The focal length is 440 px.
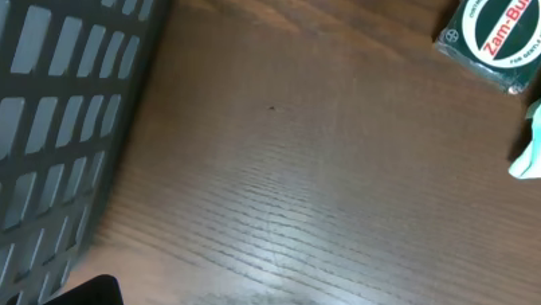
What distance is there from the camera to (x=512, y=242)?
282mm

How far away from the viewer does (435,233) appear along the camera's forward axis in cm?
29.2

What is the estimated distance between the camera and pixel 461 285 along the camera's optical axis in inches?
11.50

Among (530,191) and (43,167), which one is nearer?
(43,167)

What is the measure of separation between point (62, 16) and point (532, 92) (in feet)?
0.891

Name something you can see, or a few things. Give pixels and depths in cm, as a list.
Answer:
- grey lattice basket (19, 81): 17.9 cm
- tin (505, 24): 25.0 cm

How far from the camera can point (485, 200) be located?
0.284 m

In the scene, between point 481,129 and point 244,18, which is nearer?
point 481,129

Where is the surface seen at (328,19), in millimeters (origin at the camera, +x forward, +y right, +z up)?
(293, 40, 90)

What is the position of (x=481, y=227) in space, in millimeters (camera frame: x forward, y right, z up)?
(286, 146, -52)

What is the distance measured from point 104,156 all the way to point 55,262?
67 millimetres

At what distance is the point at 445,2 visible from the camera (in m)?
0.277

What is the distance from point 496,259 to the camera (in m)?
0.286

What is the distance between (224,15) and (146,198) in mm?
142

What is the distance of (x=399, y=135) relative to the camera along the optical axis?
0.955 feet

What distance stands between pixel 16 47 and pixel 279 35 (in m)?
0.168

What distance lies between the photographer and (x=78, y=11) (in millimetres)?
198

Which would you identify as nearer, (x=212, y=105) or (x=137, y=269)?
(x=212, y=105)
